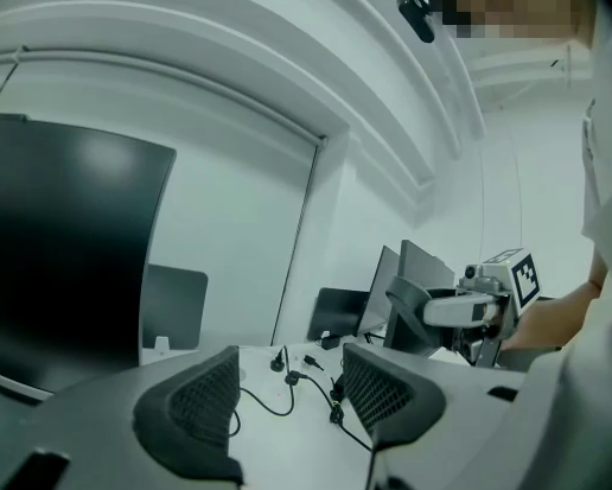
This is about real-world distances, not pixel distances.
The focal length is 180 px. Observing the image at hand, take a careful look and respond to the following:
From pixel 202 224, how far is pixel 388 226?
1088 mm

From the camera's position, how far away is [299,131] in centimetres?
87.7

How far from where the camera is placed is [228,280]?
0.74 meters

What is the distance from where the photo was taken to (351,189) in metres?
0.85

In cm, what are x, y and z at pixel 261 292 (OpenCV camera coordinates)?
(-21.8, 23.3, 83.8)

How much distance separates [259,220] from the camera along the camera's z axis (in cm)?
81.2

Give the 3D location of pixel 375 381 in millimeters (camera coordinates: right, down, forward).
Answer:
(28, 53, 57)

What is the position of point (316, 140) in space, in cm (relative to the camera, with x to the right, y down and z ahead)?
(6.2, -58.9, 94.3)

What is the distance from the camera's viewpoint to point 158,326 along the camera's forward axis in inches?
13.90

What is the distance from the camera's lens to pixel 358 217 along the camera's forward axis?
94.1 centimetres

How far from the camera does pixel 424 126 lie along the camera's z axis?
1221 millimetres

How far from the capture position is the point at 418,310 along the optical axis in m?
0.17

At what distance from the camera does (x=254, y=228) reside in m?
0.80

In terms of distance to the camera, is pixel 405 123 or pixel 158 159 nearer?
pixel 158 159

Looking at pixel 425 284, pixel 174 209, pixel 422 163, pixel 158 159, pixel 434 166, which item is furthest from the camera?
pixel 434 166

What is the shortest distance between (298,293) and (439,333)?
696 millimetres

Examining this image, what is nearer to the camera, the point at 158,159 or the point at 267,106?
the point at 158,159

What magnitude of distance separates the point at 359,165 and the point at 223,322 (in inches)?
41.86

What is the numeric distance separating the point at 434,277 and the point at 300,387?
0.49m

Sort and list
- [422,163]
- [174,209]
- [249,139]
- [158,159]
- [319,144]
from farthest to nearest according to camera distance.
[422,163] > [319,144] > [249,139] > [174,209] > [158,159]

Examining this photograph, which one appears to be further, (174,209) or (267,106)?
(267,106)

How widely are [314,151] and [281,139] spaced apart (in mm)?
216

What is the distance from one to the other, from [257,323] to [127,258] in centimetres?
80.7
